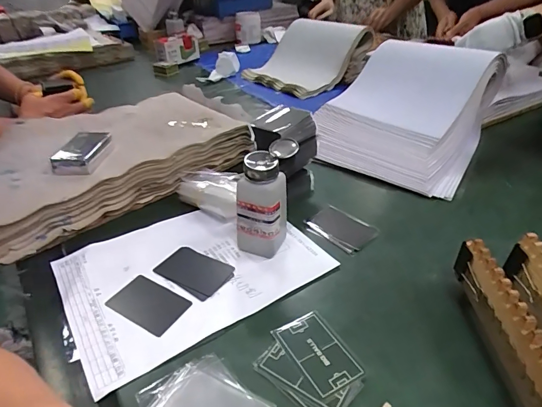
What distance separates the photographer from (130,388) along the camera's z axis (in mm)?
348

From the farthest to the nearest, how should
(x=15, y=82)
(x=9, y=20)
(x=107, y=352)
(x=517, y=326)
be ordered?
1. (x=9, y=20)
2. (x=15, y=82)
3. (x=107, y=352)
4. (x=517, y=326)

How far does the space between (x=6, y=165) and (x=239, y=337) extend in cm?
42.2

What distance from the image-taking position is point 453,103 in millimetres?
827

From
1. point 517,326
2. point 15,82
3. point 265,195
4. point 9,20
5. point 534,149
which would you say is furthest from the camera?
point 9,20

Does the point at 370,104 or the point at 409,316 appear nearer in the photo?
the point at 409,316

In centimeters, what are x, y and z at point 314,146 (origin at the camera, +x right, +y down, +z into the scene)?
(6.7, -8.7, 58.7)

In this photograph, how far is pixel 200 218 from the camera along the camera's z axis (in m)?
0.562

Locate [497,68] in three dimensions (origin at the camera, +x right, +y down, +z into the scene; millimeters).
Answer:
(436, -259, 733)

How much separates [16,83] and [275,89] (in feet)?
2.010

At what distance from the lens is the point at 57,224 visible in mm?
501

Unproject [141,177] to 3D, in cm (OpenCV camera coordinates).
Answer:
(-19.2, -3.8, 56.6)

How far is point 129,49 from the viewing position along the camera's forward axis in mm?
1321

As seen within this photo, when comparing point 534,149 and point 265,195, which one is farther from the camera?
point 534,149

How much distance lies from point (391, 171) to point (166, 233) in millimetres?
380

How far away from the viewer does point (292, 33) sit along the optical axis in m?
1.146

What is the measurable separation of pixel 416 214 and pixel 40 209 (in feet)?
1.702

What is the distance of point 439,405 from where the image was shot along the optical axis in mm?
332

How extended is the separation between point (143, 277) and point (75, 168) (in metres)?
0.197

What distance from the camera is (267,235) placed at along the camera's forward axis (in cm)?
46.6

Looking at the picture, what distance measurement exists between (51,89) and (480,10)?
1170 mm

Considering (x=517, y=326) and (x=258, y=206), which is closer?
(x=517, y=326)

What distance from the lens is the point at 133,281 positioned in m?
0.456
